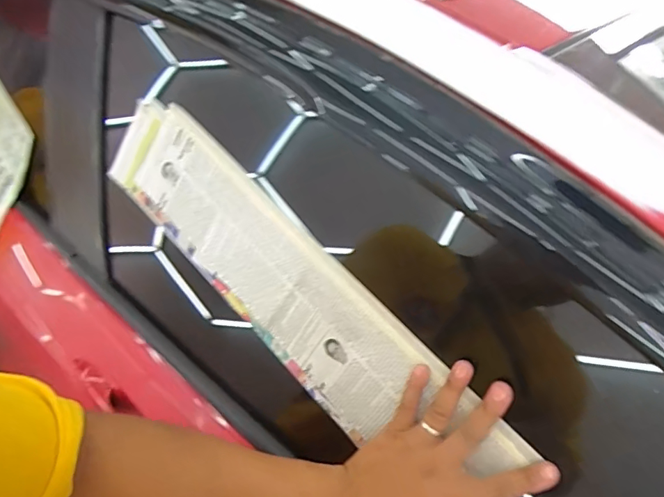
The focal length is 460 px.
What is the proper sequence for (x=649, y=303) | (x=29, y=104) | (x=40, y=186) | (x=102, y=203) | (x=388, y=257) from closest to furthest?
(x=649, y=303)
(x=388, y=257)
(x=40, y=186)
(x=29, y=104)
(x=102, y=203)

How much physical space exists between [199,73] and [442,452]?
141.5 centimetres

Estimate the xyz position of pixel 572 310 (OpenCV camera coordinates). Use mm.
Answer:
(490, 127, 945)

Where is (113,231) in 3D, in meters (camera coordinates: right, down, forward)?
(-0.799, -0.062, 1.684)

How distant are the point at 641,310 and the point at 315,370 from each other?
1.110ft

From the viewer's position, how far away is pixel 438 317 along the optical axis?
70.5 centimetres

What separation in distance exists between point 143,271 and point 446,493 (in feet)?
4.601

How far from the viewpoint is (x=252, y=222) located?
52.0 centimetres

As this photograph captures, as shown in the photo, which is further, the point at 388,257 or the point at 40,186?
the point at 40,186

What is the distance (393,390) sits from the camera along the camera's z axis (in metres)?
0.433

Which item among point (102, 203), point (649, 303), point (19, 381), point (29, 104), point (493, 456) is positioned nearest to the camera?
point (19, 381)

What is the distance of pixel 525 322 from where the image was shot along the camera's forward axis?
0.711 m

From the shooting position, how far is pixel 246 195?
519 millimetres

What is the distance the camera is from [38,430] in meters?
0.323

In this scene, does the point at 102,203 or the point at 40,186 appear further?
the point at 102,203

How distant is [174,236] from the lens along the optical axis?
0.598 m

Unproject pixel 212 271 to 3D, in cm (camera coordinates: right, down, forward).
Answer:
(-14.7, 2.8, 56.6)

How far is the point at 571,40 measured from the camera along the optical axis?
46.6cm

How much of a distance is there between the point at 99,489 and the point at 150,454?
1.63 inches

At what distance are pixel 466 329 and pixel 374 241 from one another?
20.7 centimetres

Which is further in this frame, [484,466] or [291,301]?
[291,301]

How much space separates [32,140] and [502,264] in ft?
2.820

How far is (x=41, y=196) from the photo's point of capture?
90.8 cm
